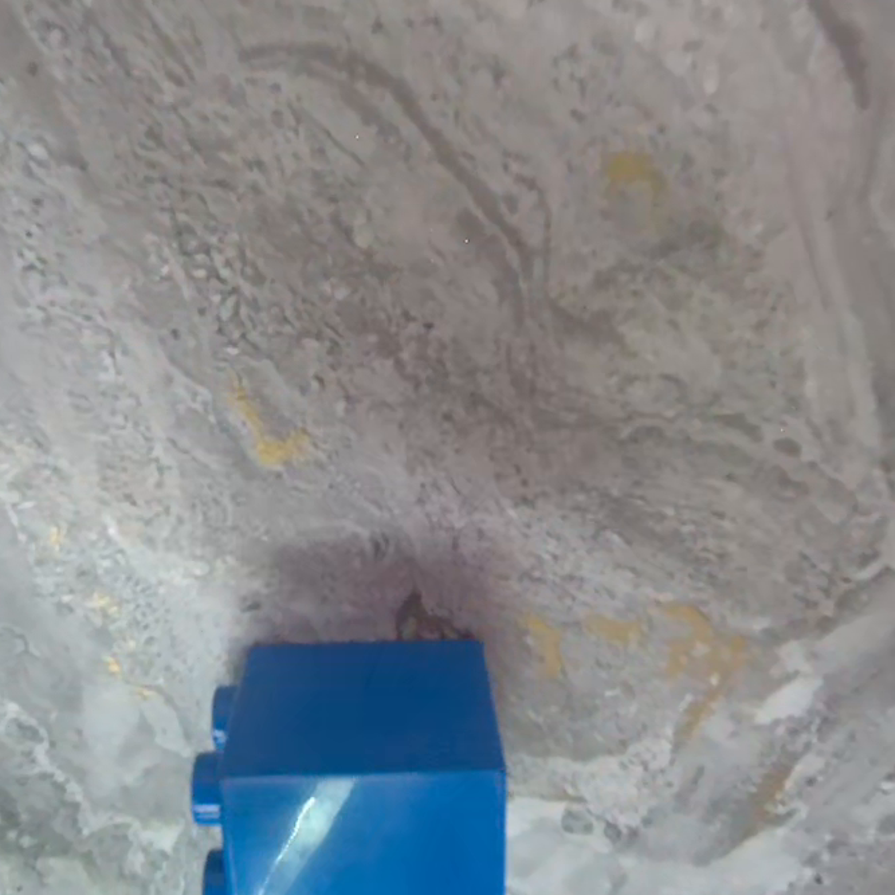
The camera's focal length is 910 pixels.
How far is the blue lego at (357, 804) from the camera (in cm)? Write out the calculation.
Physical size ~ 4.3 cm
Edges: (192, 808), (506, 802)
Size in the image = sqrt((506 - 192)**2 + (808 - 802)**2) = 314 px
Depth = focal length * physical size / size in the image = 910 * 4.3 / 314 = 12.5 cm
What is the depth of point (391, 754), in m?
0.122
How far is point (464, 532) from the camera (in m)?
0.142
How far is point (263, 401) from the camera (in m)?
0.136
